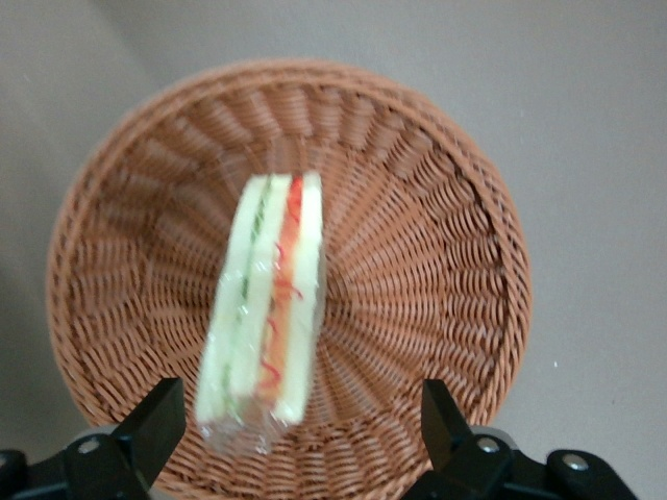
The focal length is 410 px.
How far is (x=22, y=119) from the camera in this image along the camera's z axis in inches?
10.59

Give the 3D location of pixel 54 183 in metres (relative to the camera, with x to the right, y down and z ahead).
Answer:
(-0.194, -0.049, 0.277)

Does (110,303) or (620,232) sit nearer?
(110,303)

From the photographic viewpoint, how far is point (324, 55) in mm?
271

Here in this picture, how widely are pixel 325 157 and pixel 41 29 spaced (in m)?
0.200

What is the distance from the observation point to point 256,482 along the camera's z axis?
276mm

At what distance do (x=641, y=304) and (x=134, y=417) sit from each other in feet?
1.161

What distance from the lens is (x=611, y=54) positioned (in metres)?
0.280

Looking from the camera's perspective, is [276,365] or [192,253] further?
[192,253]

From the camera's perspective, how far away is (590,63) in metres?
0.280

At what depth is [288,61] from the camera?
22.1 cm

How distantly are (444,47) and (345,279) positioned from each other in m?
0.172

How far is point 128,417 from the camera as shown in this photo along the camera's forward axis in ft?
0.391

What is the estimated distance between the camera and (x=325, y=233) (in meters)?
0.275

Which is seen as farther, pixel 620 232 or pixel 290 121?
pixel 620 232

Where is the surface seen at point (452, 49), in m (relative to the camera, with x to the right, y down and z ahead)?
(0.080, -0.141, 0.274)

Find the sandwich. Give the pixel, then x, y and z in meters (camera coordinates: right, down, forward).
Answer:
(266, 313), at (-0.034, 0.028, 0.197)

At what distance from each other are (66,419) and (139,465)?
25.2 cm
